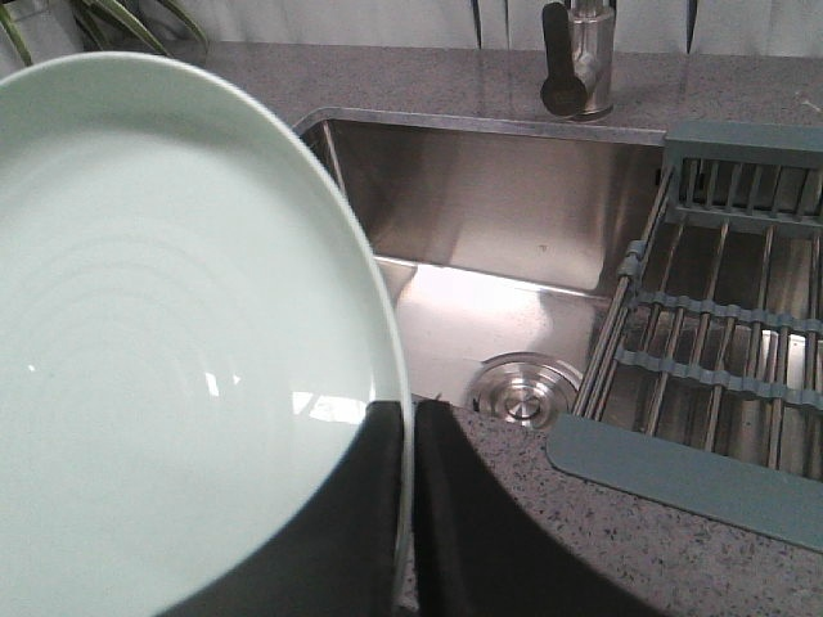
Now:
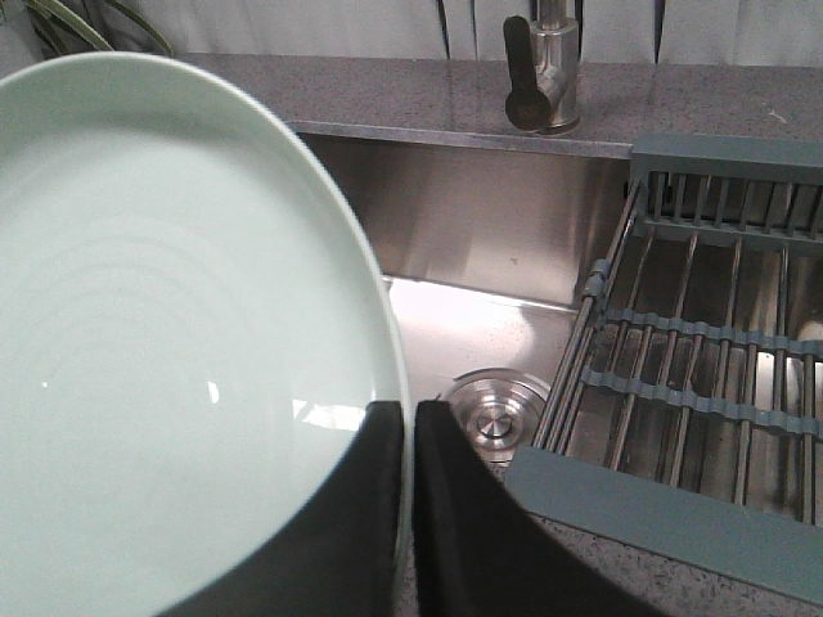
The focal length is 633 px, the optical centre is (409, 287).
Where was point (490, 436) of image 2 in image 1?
[518, 417]
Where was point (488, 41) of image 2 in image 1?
[520, 31]
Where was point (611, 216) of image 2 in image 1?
[642, 203]
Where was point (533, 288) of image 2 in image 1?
[560, 275]
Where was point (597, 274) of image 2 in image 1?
[633, 254]
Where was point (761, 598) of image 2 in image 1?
[799, 555]
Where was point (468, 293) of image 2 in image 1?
[496, 280]
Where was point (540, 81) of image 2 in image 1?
[577, 67]
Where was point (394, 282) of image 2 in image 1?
[419, 267]
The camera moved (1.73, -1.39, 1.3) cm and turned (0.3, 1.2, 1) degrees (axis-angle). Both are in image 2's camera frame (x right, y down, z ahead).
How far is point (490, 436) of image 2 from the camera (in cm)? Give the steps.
In image 1: (518, 417)
Lens distortion: small
Corrected for the turn = (518, 417) rotated by (-0.3, -1.2, -1) degrees = (507, 418)
Parallax in y = 418 - 436 = -18 px
Pixels from centre = 418 - 287 = 131 px
Depth = (focal length · move down - pixels from centre · move ahead) / parallax = (633 · (-1.39) - 131 · 1.3) / (-18) = (-879.87 - 170.3) / (-18) = -1050.17 / (-18) = 58.3 cm
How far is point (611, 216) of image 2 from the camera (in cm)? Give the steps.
In image 1: (642, 203)
Lens distortion: small
Corrected for the turn = (642, 203) rotated by (-0.3, -1.2, -1) degrees = (625, 203)
Parallax in x = 625 - 611 = 14 px
Pixels from centre = 625 - 409 = 216 px
Depth = (focal length · move right - pixels from centre · move ahead) / parallax = (633 · 1.73 - 216 · 1.3) / 14 = (1095.09 - 280.8) / 14 = 814.29 / 14 = 58.2 cm
